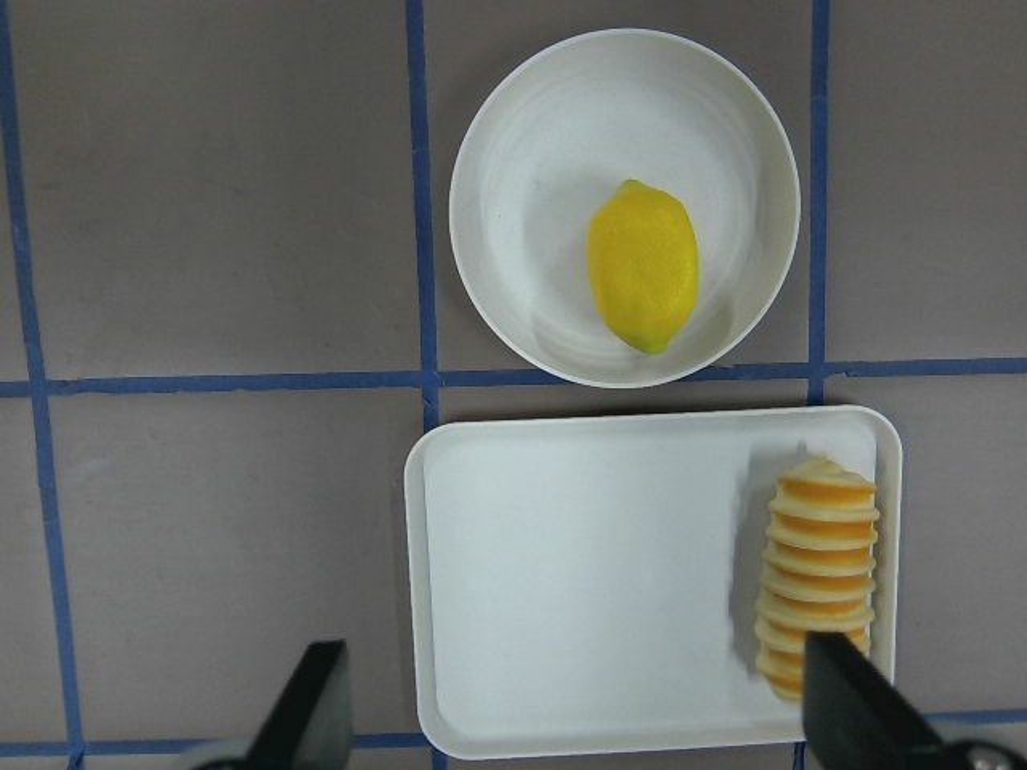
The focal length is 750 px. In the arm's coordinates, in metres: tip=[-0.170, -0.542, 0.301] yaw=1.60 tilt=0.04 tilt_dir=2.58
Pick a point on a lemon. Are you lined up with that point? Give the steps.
Lemon: at (642, 263)
Spot straight below the gripper: (525, 442)
Error right in the picture ≈ 0.061 m
Error up in the picture ≈ 0.103 m
Picture right, in the arm's axes = (cos(yaw), sin(yaw)) = (cos(1.60), sin(1.60)) = (-0.029, 1.000)
Picture up, in the arm's axes = (-sin(yaw), cos(yaw)) = (-1.000, -0.029)
Move = error right × picture right + error up × picture up = 0.061 × (-0.029, 1.000) + 0.103 × (-1.000, -0.029) = (-0.105, 0.058) m
Target = tip + move = (-0.170, -0.542) + (-0.105, 0.058) = (-0.275, -0.484) m
Length of the move = √((-0.105)² + 0.058²) = 0.120 m
Lined up (within 0.02 m)? 0.120 ≥ 0.02, so no
